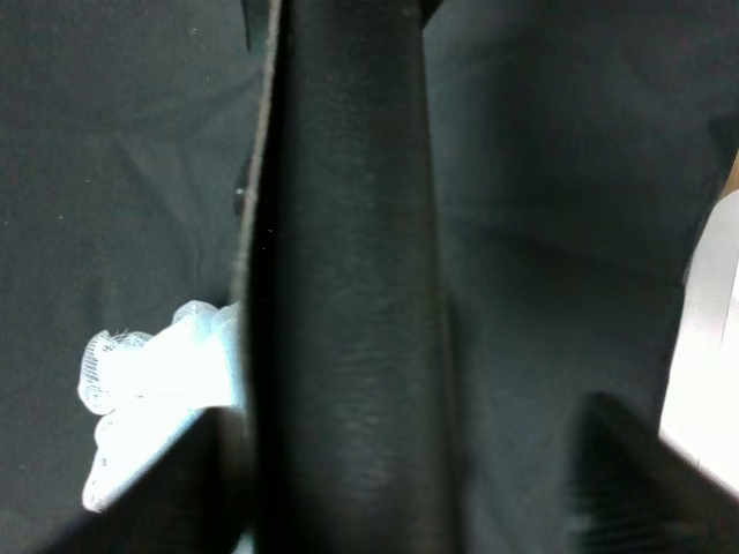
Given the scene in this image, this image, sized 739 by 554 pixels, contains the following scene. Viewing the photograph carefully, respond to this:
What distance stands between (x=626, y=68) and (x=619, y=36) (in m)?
0.018

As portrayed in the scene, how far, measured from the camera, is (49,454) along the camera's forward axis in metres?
0.345

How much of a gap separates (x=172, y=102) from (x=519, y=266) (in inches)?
7.46

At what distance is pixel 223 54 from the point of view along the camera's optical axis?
0.344 m

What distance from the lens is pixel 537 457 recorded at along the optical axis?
13.18 inches

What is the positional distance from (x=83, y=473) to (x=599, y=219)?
0.282 metres

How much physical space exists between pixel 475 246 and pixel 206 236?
13.5 cm

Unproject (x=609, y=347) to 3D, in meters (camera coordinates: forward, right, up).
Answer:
(0.343, 0.117, -0.036)

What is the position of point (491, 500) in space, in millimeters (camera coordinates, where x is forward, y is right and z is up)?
(332, 58, -107)

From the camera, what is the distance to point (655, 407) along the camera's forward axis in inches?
13.24

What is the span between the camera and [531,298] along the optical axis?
1.147 feet

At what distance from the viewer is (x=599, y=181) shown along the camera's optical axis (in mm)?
357

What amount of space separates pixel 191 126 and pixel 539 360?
0.674 ft

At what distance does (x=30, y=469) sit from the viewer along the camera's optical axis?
0.344 m

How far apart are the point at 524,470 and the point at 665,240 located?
13.3cm

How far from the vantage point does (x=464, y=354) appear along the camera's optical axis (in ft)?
1.137

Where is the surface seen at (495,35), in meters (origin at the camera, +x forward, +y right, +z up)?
(0.374, 0.067, 0.126)

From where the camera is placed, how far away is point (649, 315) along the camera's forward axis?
0.344m
